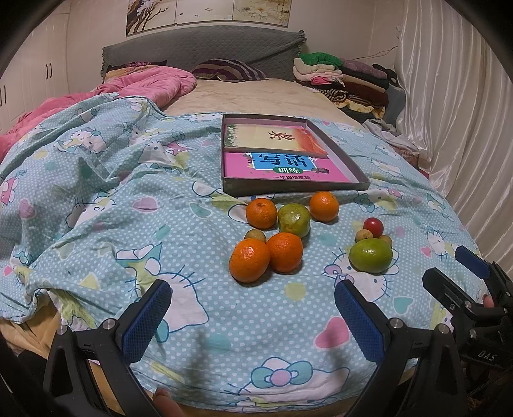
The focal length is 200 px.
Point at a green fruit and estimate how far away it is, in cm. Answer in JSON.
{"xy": [293, 219], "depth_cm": 20.8}
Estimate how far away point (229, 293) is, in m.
0.161
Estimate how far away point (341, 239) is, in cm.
22.7
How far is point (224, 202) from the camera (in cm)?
23.6
